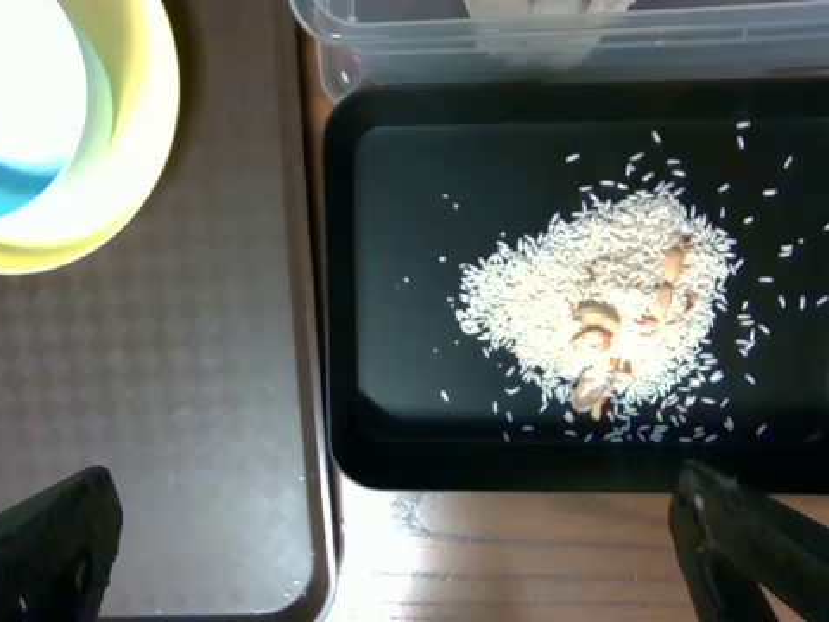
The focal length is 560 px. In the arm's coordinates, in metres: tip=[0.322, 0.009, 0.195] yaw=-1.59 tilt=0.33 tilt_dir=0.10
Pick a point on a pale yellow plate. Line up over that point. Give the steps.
Pale yellow plate: pixel (125, 25)
Where the gripper would land: (401, 336)
Gap right in the picture ~ -0.139 m
Gap up in the picture ~ 0.157 m
Picture right, in the arm's axes = (cos(yaw), sin(yaw)) = (cos(-1.59), sin(-1.59)) = (-0.019, -1.000)
Picture up, in the arm's axes = (-sin(yaw), cos(yaw)) = (1.000, -0.019)
Move = gap right * picture right + gap up * picture up = -0.139 * (-0.019, -1.000) + 0.157 * (1.000, -0.019) = (0.160, 0.136) m
Target = tip + move = (0.322, 0.009) + (0.160, 0.136) = (0.482, 0.145) m
Distance to move = sqrt(0.160**2 + 0.136**2) = 0.210 m
Already lined up (within 0.02 m)? 0.210 >= 0.02, so no
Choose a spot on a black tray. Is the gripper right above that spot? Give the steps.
Black tray: pixel (470, 144)
Where the gripper would land: (401, 336)
Gap right in the picture ~ 0.034 m
Gap up in the picture ~ 0.100 m
Picture right, in the arm's axes = (cos(yaw), sin(yaw)) = (cos(-1.59), sin(-1.59)) = (-0.019, -1.000)
Picture up, in the arm's axes = (-sin(yaw), cos(yaw)) = (1.000, -0.019)
Move = gap right * picture right + gap up * picture up = 0.034 * (-0.019, -1.000) + 0.100 * (1.000, -0.019) = (0.099, -0.036) m
Target = tip + move = (0.322, 0.009) + (0.099, -0.036) = (0.421, -0.027) m
Distance to move = sqrt(0.099**2 + (-0.036)**2) = 0.105 m
Lined up (within 0.02 m)? 0.105 >= 0.02, so no
